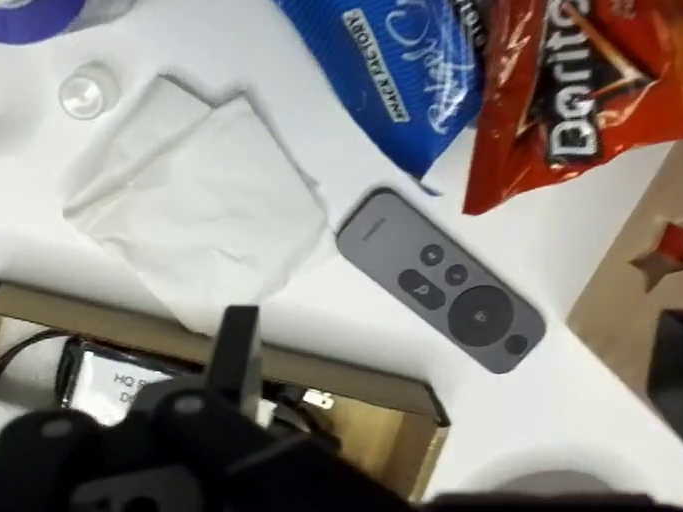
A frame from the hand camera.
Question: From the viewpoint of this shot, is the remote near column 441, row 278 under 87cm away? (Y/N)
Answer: Y.

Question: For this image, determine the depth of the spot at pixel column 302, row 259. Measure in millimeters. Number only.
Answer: 416

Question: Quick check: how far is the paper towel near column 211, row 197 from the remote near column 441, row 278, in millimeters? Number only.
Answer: 139

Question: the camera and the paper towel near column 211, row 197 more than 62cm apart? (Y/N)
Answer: N.

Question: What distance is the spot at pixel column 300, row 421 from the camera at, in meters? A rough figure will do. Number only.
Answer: 0.43

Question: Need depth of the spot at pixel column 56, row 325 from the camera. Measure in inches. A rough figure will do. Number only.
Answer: 15

